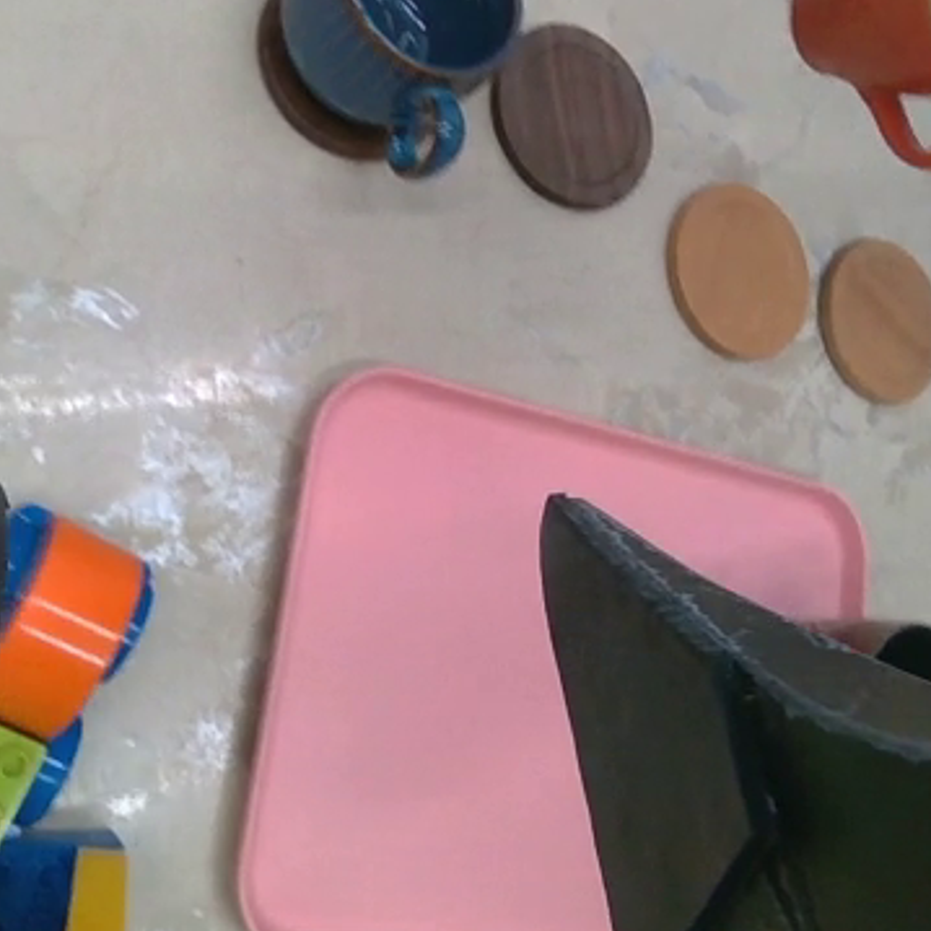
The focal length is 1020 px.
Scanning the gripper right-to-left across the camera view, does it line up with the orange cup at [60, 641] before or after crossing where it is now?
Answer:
after
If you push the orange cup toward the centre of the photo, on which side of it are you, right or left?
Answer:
left
